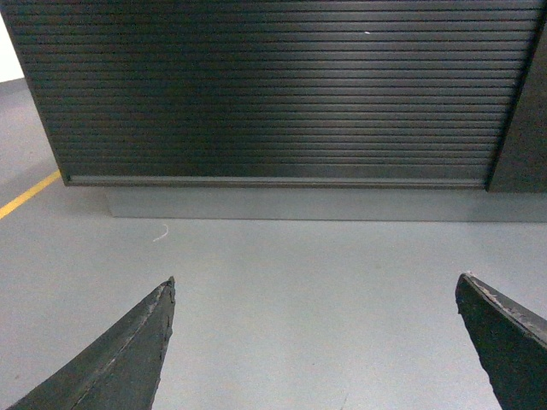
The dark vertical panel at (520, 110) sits 92 cm from the camera.
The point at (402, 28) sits 85 cm from the camera.
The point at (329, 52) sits 88 cm from the camera.
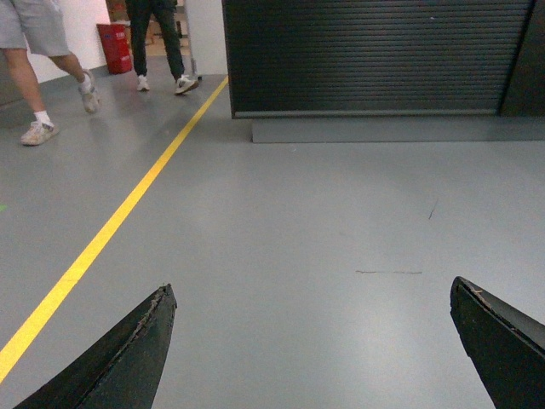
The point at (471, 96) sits 163 cm from the camera.
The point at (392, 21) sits 148 cm from the camera.
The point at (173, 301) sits 10 cm from the camera.
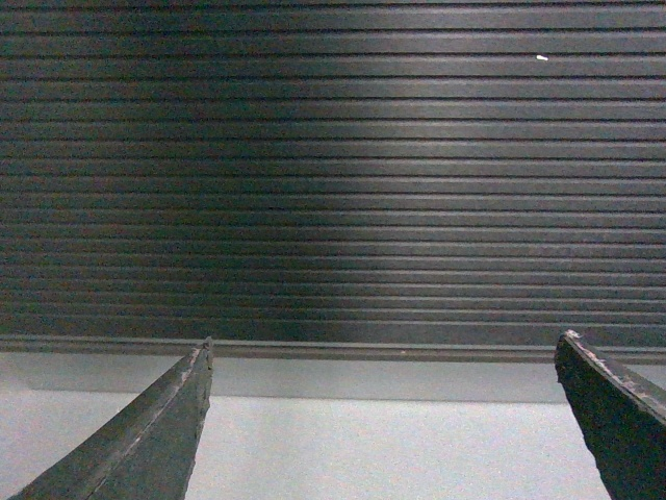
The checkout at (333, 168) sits 51 cm from the camera.
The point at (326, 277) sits 59 cm from the camera.
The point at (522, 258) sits 57 cm from the camera.
